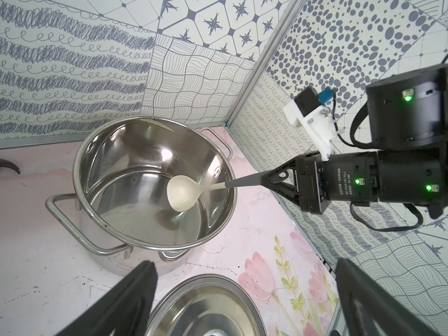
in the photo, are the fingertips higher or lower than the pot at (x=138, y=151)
In the photo, the fingertips appear lower than the pot at (x=138, y=151).
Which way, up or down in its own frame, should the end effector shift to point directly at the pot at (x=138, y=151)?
In the tool frame, pointing straight at the pot at (x=138, y=151) requires the gripper to move down.
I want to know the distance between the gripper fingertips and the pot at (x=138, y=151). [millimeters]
Around 421 mm to the pot at (x=138, y=151).
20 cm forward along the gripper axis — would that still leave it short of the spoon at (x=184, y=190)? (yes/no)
Yes
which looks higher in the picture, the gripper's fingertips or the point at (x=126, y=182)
In the picture, the point at (x=126, y=182) appears higher than the gripper's fingertips.
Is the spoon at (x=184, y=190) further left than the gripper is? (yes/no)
Yes
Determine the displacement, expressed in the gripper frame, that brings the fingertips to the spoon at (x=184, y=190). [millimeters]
It's 139 mm to the left, 158 mm down and 295 mm forward.
